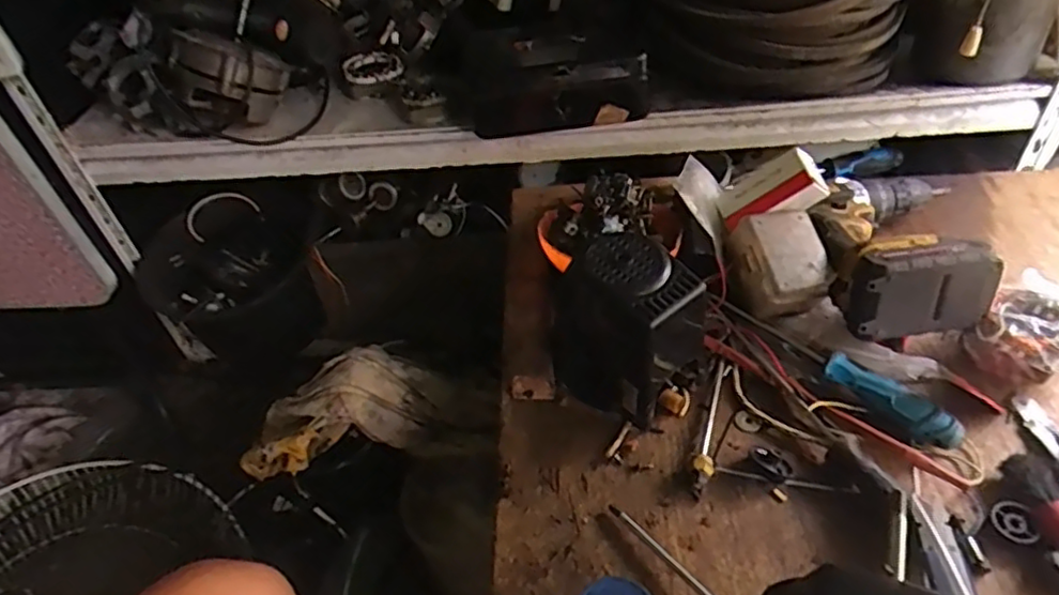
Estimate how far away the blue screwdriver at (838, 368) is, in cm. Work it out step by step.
Edge pixels: (724, 304), (961, 442)
Actual size parallel to the image plane ≈ 24.2 cm
Size in the image = √((961 - 724)² + (442 - 304)²) = 274 px
Focal length ≈ 680 px
Depth = focal length · actual size / size in the image = 680 · 24.2 / 274 = 60.1 cm
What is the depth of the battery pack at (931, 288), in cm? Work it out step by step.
Edge pixels: (840, 296), (1002, 272)
Actual size parallel to the image plane ≈ 14.1 cm
Size in the image = √((1002 - 840)² + (296 - 272)²) = 164 px
Depth = focal length · actual size / size in the image = 680 · 14.1 / 164 = 58.5 cm
